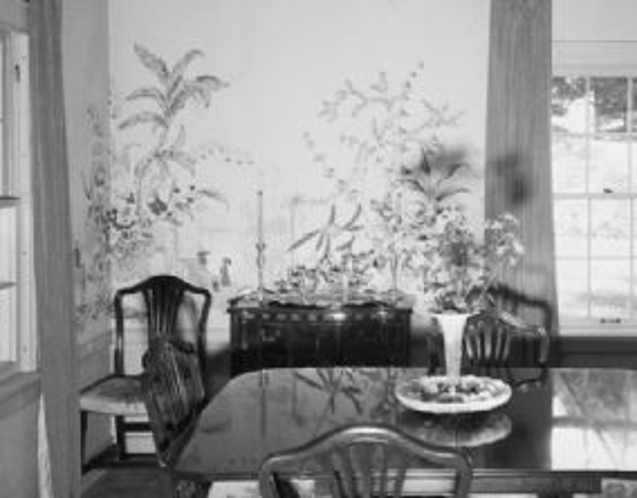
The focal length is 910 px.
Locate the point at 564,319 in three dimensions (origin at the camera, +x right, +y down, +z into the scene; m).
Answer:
(1.50, 0.43, 5.43)

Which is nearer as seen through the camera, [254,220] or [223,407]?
[223,407]

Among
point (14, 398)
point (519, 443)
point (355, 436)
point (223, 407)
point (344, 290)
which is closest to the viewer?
point (355, 436)

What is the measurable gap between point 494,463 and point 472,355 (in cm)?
149

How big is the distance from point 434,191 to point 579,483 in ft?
9.47

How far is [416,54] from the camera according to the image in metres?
5.31

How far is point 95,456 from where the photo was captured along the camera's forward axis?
17.3ft

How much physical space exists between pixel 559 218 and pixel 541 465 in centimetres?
299

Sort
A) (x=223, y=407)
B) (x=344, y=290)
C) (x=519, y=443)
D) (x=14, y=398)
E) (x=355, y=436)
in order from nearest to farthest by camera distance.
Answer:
(x=355, y=436) < (x=519, y=443) < (x=223, y=407) < (x=14, y=398) < (x=344, y=290)

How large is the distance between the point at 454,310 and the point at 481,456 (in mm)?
733

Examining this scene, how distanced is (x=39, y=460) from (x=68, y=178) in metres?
1.36

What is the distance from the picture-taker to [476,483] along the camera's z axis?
2684 mm

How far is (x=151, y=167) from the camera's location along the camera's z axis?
218 inches

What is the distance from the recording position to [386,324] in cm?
496

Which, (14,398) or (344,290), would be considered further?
(344,290)

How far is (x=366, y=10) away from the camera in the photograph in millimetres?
5324

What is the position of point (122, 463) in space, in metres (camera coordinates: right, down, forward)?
(-1.05, 1.16, 5.21)

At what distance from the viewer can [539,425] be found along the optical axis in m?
3.09

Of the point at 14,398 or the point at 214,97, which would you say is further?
the point at 214,97

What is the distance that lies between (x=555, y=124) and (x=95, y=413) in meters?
3.13

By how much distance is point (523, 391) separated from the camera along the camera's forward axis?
11.7 feet

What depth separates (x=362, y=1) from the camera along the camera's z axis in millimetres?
5321

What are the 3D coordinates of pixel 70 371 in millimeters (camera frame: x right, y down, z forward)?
(-1185, 586, 4637)
